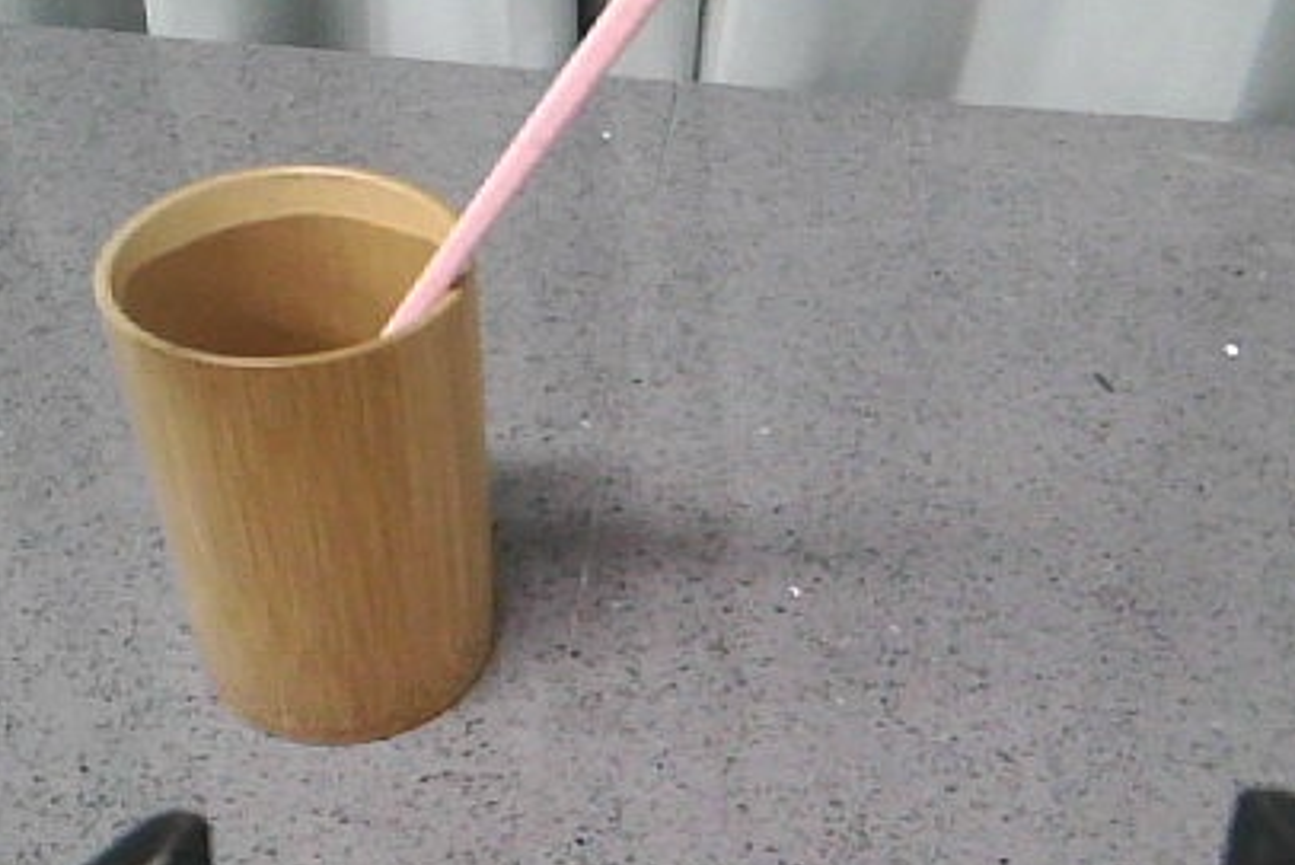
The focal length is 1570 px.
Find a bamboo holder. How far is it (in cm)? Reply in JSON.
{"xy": [304, 458], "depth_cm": 34.4}
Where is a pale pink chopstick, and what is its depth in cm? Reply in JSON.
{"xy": [534, 135], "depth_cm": 31.8}
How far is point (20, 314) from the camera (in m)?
0.544
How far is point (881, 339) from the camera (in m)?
0.562
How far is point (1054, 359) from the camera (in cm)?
55.8
